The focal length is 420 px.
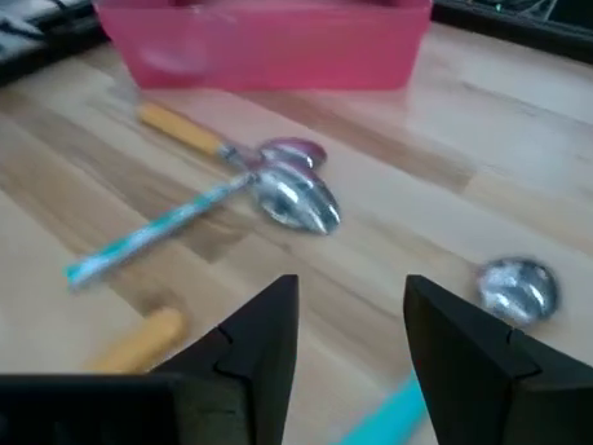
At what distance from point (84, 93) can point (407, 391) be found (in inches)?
13.23

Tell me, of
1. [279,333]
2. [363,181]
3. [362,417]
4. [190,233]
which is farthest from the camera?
[363,181]

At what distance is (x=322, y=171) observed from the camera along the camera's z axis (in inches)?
11.21

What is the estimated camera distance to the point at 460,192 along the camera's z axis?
266 mm

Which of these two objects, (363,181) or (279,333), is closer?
(279,333)

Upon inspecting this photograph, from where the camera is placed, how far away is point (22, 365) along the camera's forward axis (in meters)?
0.194

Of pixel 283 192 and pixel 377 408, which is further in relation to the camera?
pixel 283 192

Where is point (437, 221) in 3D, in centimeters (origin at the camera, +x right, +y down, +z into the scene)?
(8.5, 0.0, 25.0)

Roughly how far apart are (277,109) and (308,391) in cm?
22.4

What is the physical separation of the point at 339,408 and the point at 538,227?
16.1 cm

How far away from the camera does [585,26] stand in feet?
7.127

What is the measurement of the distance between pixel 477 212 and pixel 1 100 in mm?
378

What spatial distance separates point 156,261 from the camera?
0.232 meters

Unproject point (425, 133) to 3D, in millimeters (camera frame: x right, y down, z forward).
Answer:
(97, -66, 310)

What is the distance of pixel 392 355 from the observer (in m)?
0.193

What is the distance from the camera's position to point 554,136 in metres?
0.301

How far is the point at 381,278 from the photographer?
8.77 inches

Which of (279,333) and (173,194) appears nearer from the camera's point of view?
(279,333)

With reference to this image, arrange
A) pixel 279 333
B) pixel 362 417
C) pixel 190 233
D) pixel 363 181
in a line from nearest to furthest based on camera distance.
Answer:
1. pixel 279 333
2. pixel 362 417
3. pixel 190 233
4. pixel 363 181

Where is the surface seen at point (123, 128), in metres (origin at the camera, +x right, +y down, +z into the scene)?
(-0.129, -0.070, 0.317)

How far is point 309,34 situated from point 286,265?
0.186 meters

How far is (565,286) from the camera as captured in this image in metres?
0.214

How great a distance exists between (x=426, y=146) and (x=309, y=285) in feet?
0.482
